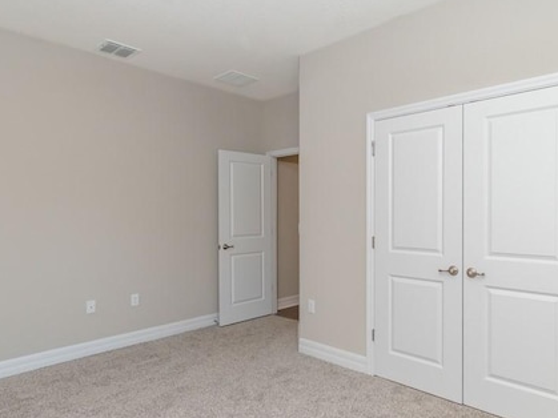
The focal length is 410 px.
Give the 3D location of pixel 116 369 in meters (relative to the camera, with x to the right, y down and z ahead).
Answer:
(-1.33, 1.33, 3.49)

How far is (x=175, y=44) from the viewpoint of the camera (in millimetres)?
3625

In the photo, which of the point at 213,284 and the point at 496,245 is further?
the point at 213,284

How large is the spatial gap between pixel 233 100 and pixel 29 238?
267 cm

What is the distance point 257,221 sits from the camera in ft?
16.8

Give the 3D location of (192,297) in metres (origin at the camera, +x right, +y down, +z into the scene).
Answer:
(-0.96, 0.99, 4.66)

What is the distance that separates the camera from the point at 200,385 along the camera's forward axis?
310 centimetres

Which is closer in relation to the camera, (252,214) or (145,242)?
(145,242)

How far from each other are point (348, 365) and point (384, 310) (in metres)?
0.60

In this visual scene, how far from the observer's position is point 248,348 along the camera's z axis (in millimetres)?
3932

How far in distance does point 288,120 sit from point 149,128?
166 centimetres

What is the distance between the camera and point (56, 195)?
3.72m

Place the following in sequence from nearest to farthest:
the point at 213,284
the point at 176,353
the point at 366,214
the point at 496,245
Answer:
the point at 496,245, the point at 366,214, the point at 176,353, the point at 213,284

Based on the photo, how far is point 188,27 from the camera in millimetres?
3271

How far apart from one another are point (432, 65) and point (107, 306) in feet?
11.7

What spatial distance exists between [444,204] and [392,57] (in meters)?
1.20

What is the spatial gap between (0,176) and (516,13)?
394 cm

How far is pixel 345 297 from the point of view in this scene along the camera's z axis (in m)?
3.40

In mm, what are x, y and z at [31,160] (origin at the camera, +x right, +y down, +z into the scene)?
(-2076, -412, 3578)

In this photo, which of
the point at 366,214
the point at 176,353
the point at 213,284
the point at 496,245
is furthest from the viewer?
the point at 213,284

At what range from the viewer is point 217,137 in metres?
4.90

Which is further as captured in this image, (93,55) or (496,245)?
(93,55)

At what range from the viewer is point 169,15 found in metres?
3.08
